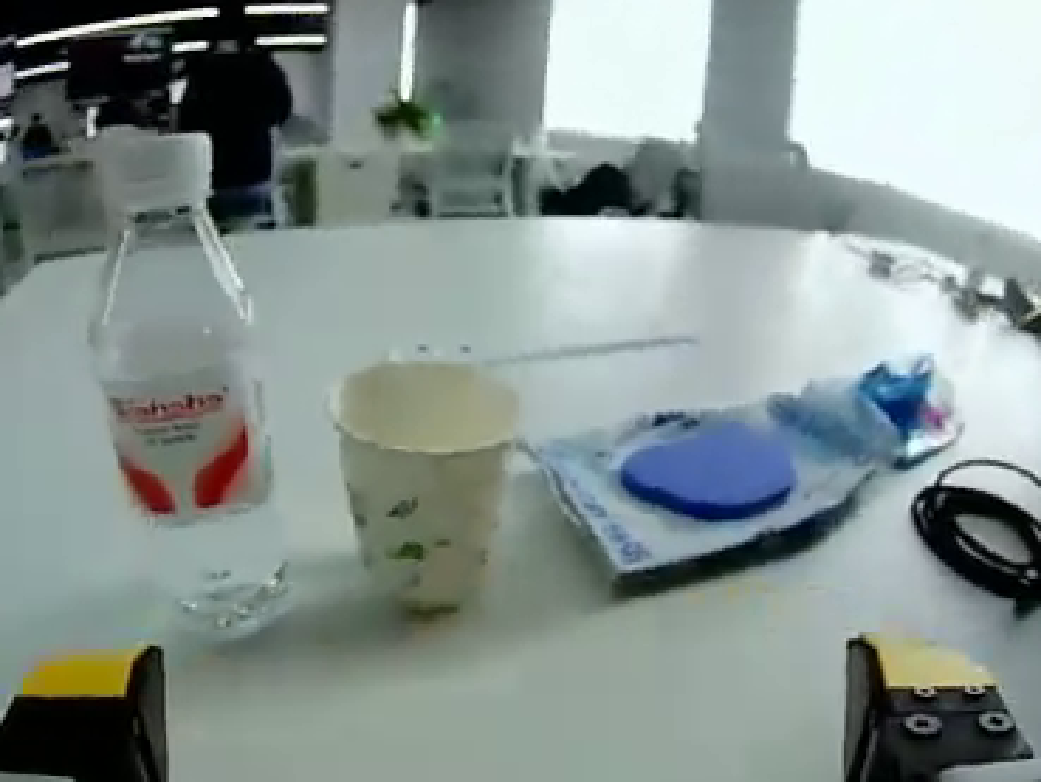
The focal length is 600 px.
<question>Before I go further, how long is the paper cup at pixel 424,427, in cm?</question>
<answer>9.8 centimetres.</answer>
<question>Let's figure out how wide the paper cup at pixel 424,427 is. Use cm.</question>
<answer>Approximately 5.2 centimetres.</answer>
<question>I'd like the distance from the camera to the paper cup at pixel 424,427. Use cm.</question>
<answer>I'd estimate 23.8 centimetres.</answer>
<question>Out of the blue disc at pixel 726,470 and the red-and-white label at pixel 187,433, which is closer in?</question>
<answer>Should be the red-and-white label.</answer>
